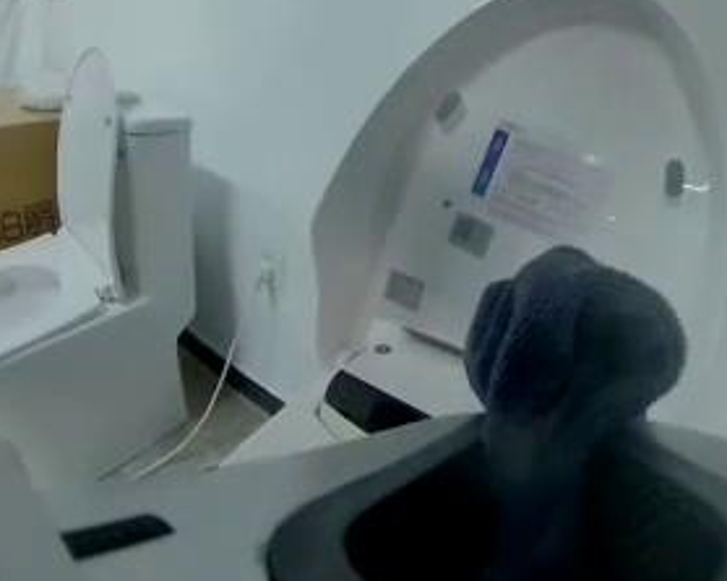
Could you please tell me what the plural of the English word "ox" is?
It is "oxen".
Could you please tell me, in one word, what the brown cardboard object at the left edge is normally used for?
Packaging
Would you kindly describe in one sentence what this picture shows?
A dark, bunched-up cloth-like item is seen close to the camera in front of white toilets standing against a pale wall.
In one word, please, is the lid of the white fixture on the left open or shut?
Open
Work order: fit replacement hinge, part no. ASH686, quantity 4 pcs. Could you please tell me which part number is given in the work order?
The part number is ASH686.
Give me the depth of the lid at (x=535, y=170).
Approximately 0.367 meters.
